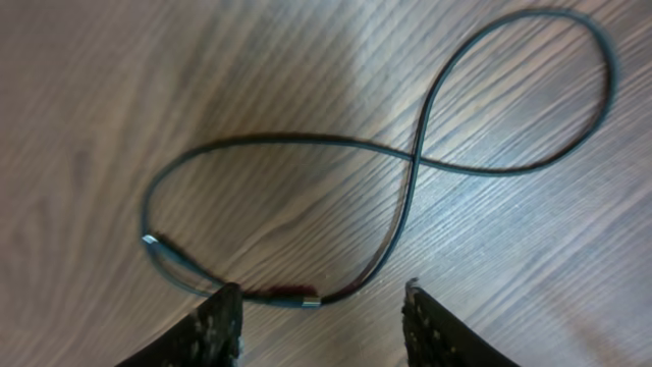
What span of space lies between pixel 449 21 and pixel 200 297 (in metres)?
0.262

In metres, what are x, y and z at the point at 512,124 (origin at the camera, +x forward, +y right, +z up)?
(0.211, 0.118, 0.038)

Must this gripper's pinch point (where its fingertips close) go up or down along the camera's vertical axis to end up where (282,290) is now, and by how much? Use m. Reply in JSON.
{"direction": "down", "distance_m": 0.050}

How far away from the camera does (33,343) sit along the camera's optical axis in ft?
0.929

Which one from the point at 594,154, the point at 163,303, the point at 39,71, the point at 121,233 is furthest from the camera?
the point at 163,303

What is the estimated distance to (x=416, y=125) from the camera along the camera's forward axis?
21.0cm

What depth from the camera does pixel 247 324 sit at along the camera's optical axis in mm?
276

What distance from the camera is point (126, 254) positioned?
247mm

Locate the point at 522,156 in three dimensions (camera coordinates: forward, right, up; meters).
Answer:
(0.219, 0.130, 0.018)

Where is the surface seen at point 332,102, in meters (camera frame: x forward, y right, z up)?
(0.204, 0.003, 0.050)

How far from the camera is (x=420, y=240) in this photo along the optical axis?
0.804 ft

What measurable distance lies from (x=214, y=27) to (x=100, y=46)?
2.70 inches

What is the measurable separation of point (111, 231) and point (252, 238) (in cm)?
10.3

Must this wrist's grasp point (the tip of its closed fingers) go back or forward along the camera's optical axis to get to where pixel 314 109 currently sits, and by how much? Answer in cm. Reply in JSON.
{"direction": "forward", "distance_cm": 11.1}

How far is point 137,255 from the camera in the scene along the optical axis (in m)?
0.248

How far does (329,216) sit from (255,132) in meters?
0.078

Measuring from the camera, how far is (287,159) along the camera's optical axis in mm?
219

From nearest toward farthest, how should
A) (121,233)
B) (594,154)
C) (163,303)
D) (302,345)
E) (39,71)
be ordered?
(39,71) → (594,154) → (121,233) → (163,303) → (302,345)

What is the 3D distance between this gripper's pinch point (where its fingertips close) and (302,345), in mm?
220

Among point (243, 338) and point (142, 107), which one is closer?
point (142, 107)

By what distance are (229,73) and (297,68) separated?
4.1 cm

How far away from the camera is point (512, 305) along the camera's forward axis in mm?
272

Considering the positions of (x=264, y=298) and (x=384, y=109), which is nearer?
(x=384, y=109)

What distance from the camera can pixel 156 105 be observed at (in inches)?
8.04

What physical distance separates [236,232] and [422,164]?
0.139 m

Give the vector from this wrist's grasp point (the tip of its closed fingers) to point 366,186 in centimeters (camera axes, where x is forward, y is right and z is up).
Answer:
(13.1, 2.7, 3.2)

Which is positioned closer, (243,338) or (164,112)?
(164,112)
